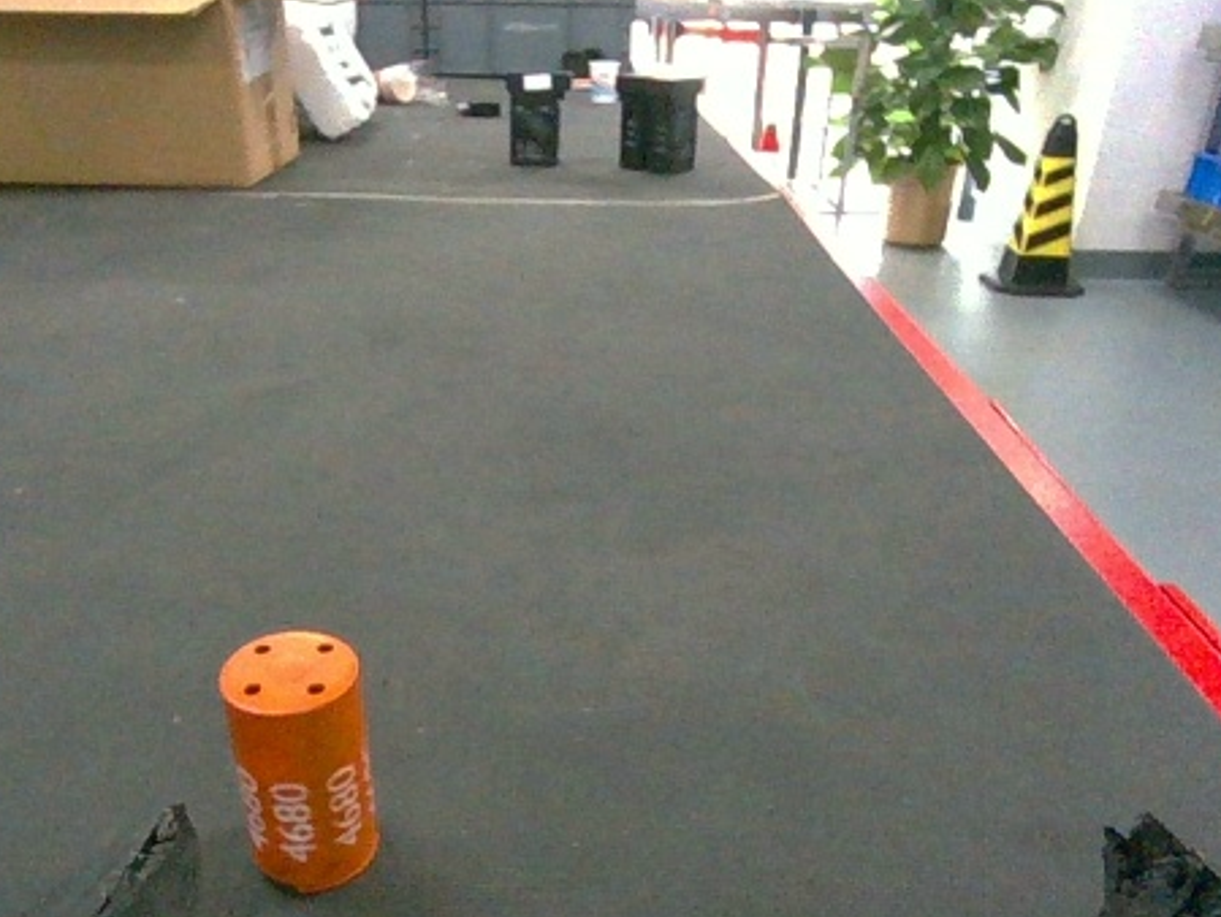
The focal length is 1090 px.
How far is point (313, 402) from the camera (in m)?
0.789
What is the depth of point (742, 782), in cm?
42.2
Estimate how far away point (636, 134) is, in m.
1.632
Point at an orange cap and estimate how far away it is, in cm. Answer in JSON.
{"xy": [299, 761], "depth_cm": 34.3}
